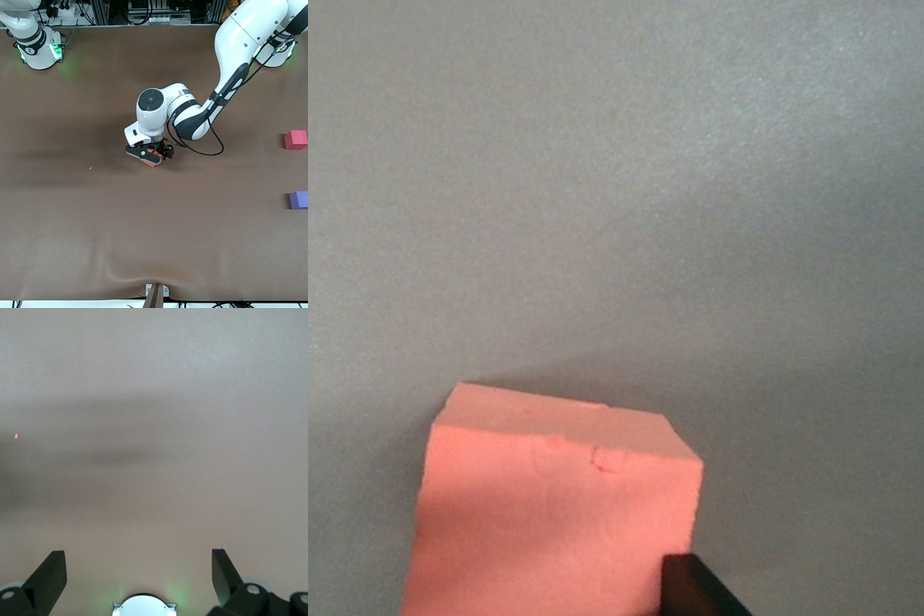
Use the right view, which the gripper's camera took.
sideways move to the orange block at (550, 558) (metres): right 0.016
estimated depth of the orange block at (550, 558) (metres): 0.135
